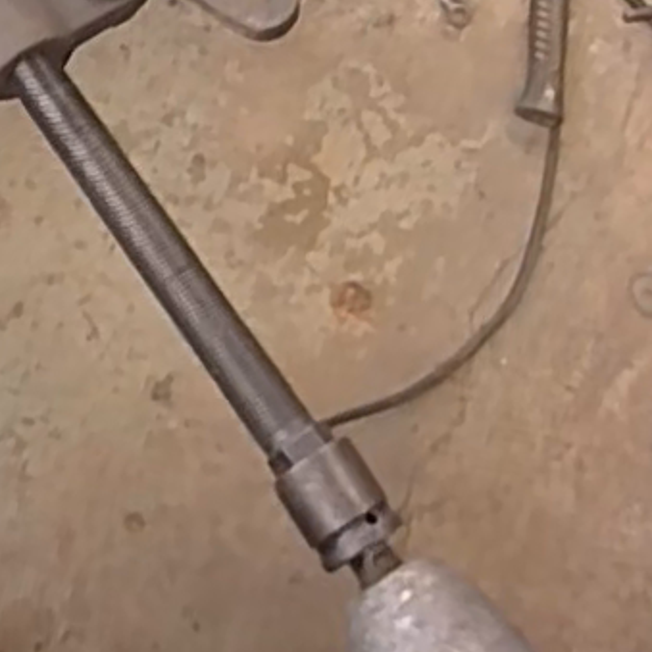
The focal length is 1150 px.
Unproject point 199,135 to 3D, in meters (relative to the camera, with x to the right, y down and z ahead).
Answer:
(-0.109, -0.163, 0.967)

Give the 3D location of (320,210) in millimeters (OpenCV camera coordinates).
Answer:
(-5, -97, 962)

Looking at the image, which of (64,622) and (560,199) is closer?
(64,622)

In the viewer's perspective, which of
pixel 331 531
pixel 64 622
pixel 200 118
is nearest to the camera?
pixel 331 531

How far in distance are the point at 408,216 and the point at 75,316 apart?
0.943ft

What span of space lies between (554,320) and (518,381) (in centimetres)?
6.0

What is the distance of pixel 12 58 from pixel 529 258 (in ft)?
1.948

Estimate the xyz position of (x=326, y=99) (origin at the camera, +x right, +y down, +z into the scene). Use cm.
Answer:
(0.0, -19.7, 98.5)

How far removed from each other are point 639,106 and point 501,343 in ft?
0.807

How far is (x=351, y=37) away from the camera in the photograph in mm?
998

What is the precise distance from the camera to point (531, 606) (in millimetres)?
922

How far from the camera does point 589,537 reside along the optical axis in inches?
36.62

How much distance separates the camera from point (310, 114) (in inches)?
38.66

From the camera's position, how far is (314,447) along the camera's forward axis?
0.437 m

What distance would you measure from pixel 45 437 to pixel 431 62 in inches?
17.93

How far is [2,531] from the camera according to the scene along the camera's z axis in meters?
0.883

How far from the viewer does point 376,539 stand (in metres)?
0.428

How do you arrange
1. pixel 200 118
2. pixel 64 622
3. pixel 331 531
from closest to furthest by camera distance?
pixel 331 531
pixel 64 622
pixel 200 118

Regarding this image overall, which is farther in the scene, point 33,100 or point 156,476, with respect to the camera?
point 156,476

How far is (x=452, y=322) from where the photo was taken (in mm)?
951

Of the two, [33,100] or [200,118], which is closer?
[33,100]

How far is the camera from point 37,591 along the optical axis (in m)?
0.882

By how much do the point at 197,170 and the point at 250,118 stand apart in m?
0.067
